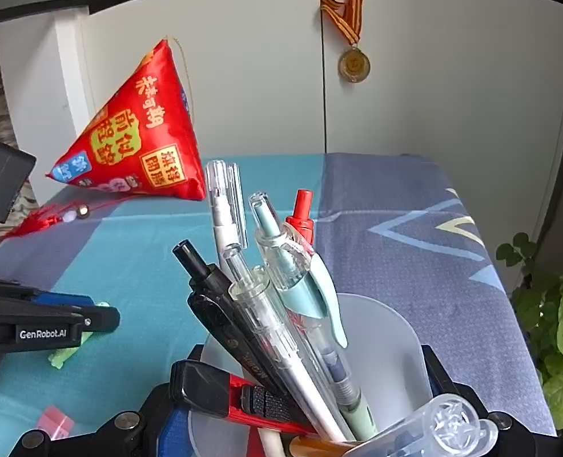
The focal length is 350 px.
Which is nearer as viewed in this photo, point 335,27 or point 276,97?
point 335,27

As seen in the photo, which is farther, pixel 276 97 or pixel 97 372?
pixel 276 97

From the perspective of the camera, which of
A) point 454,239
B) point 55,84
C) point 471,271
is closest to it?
point 471,271

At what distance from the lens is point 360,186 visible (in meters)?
0.393

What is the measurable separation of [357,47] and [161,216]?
452 mm

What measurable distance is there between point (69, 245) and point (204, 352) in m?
0.329

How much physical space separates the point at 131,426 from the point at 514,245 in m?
0.632

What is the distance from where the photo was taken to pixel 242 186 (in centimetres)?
42.1

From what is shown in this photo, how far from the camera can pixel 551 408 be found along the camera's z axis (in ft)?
1.036

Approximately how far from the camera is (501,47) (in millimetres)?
514

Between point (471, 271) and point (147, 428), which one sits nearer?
point (147, 428)

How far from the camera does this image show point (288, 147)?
708 mm

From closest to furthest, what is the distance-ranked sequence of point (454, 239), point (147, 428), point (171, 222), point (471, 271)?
point (147, 428) → point (471, 271) → point (454, 239) → point (171, 222)

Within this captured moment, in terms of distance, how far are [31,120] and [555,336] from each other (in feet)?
3.656

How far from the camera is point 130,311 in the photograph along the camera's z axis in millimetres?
255

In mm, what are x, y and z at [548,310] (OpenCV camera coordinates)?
(380, 110, 388)

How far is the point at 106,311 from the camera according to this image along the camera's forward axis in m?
0.228

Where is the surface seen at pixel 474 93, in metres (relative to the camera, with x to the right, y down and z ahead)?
(0.366, -0.274, 0.577)

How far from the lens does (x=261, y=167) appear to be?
46.6 centimetres

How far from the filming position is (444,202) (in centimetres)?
34.8

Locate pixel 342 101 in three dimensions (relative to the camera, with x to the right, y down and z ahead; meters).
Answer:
(0.112, -0.246, 0.638)

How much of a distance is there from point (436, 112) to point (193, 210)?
0.504m

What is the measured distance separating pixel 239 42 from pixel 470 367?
0.639 m
